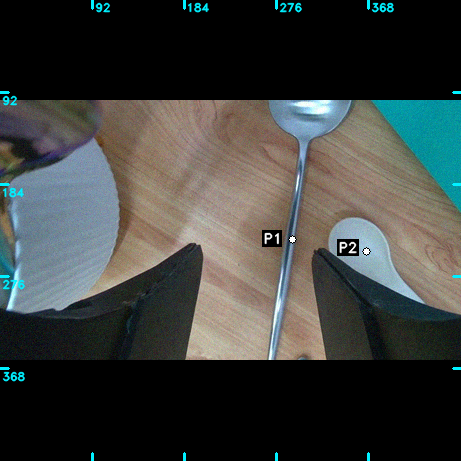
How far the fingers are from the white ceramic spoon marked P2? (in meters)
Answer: 0.076
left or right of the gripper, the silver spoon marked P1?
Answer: right
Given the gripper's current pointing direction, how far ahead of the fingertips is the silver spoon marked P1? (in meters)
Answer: 0.030
